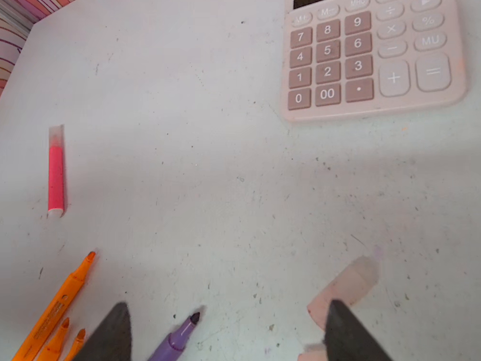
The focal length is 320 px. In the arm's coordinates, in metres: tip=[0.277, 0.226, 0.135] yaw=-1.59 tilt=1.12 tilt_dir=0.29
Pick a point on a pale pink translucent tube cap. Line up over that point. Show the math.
Pale pink translucent tube cap: at (357, 278)
Where the gripper would land: (333, 333)
Error right in the picture ~ 0.019 m
Error up in the picture ~ 0.025 m
Picture right, in the arm's axes = (cos(yaw), sin(yaw)) = (cos(-1.59), sin(-1.59)) = (-0.019, -1.000)
Picture up, in the arm's axes = (-sin(yaw), cos(yaw)) = (1.000, -0.019)
Move = error right * picture right + error up * picture up = 0.019 * (-0.019, -1.000) + 0.025 * (1.000, -0.019) = (0.025, -0.019) m
New position = tip + move = (0.277, 0.226) + (0.025, -0.019) = (0.302, 0.207) m
Length of the move = sqrt(0.025**2 + (-0.019)**2) = 0.031 m
Lined up before moving (within 0.02 m)? 0.031 >= 0.02, so no
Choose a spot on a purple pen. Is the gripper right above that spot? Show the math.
Purple pen: at (169, 350)
Where the gripper would land: (333, 333)
Error right in the picture ~ -0.109 m
Error up in the picture ~ -0.007 m
Picture right, in the arm's axes = (cos(yaw), sin(yaw)) = (cos(-1.59), sin(-1.59)) = (-0.019, -1.000)
Picture up, in the arm's axes = (-sin(yaw), cos(yaw)) = (1.000, -0.019)
Move = error right * picture right + error up * picture up = -0.109 * (-0.019, -1.000) + (-0.007) * (1.000, -0.019) = (-0.005, 0.109) m
New position = tip + move = (0.277, 0.226) + (-0.005, 0.109) = (0.272, 0.335) m
Length of the move = sqrt((-0.005)**2 + 0.109**2) = 0.109 m
Lined up (within 0.02 m)? 0.109 >= 0.02, so no
